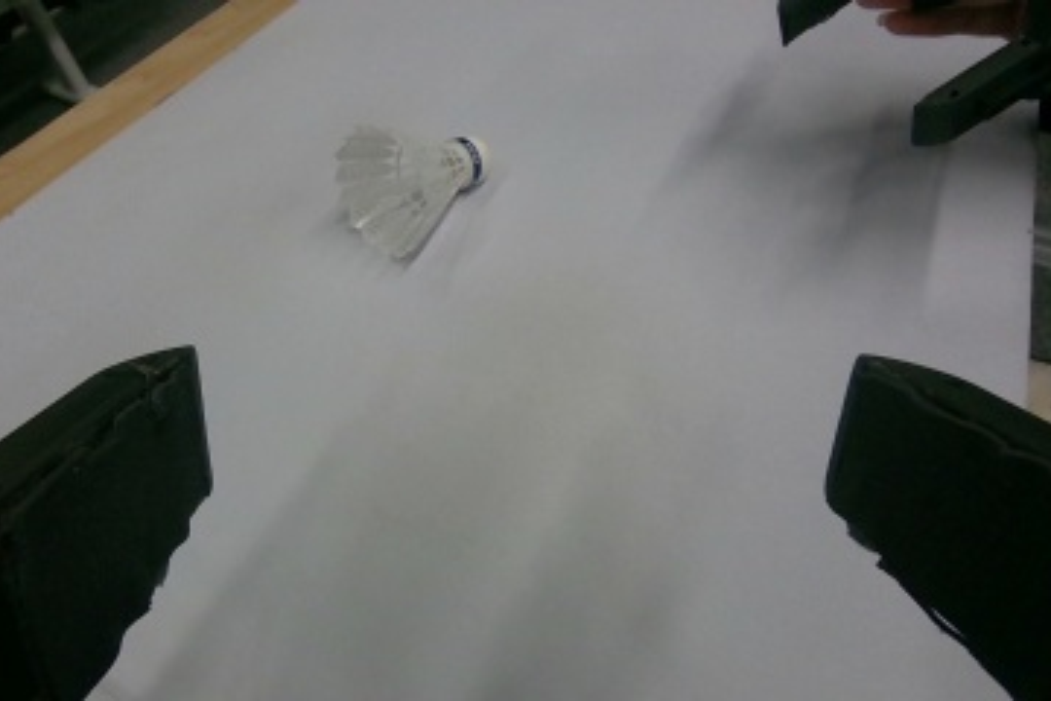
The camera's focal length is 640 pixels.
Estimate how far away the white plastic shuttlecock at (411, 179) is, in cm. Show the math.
Physical span: about 5.7 cm
Endpoints: (356, 129), (445, 210)
Apparent span = sqrt((445 - 356)^2 + (210 - 129)^2) = 120 px
Distance from the camera = focal length * physical span / apparent span = 640 * 5.7 / 120 = 30.4 cm
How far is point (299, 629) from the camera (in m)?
0.21
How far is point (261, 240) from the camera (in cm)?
33.3
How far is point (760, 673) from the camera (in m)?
0.20
